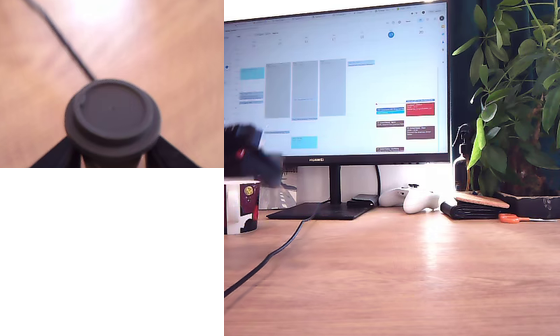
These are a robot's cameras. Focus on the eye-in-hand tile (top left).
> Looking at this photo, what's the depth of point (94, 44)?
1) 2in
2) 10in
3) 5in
2
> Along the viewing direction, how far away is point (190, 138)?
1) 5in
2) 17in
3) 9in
3
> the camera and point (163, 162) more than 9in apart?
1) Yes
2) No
2
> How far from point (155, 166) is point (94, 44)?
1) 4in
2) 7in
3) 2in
2
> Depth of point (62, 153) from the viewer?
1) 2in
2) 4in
2
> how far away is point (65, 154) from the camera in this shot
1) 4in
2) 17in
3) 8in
1
